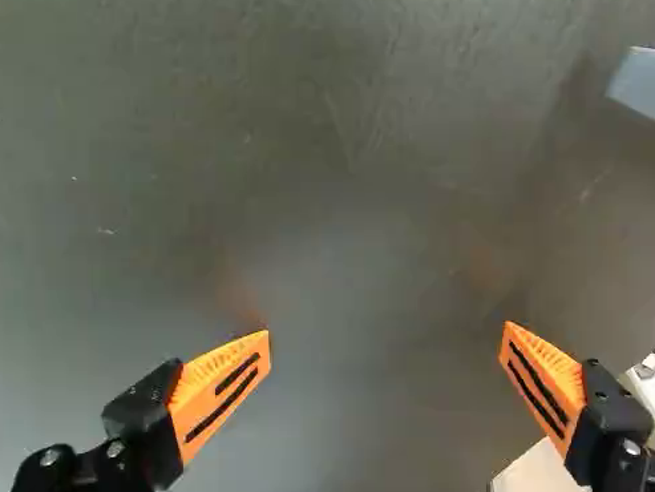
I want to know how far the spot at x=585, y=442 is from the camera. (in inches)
3.8 in
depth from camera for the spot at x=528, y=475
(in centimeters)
76.9 cm
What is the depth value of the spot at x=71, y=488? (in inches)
3.9 in
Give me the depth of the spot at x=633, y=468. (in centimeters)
7.9 cm
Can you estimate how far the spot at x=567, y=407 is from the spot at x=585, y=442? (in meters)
0.012 m
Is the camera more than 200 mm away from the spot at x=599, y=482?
no
